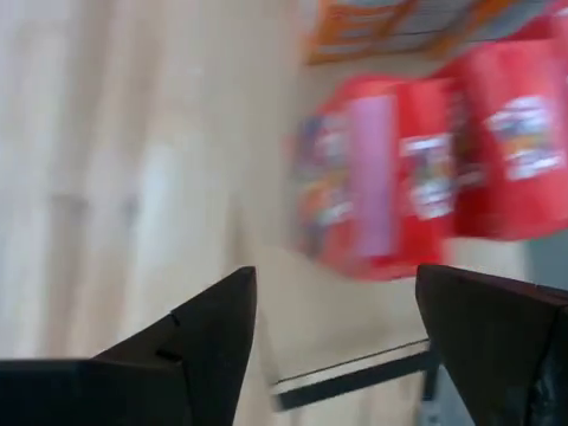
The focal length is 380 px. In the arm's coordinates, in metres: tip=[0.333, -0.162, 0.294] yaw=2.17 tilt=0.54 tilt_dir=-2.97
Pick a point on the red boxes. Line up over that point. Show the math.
Red boxes: at (393, 178)
Spot straight below the gripper: (264, 276)
Gap right in the image ~ 0.029 m
Gap up in the image ~ 0.037 m
Image right, in the arm's axes = (cos(yaw), sin(yaw)) = (cos(2.17), sin(2.17)) = (-0.564, 0.826)
Image up, in the arm's axes = (-sin(yaw), cos(yaw)) = (-0.826, -0.564)
Move = gap right * image right + gap up * image up = 0.029 * (-0.564, 0.826) + 0.037 * (-0.826, -0.564) = (-0.047, 0.003) m
Goal = tip + move = (0.333, -0.162) + (-0.047, 0.003) = (0.286, -0.159) m
Distance to move = sqrt((-0.047)**2 + 0.003**2) = 0.047 m
Already lined up (within 0.02 m)? 0.047 >= 0.02, so no
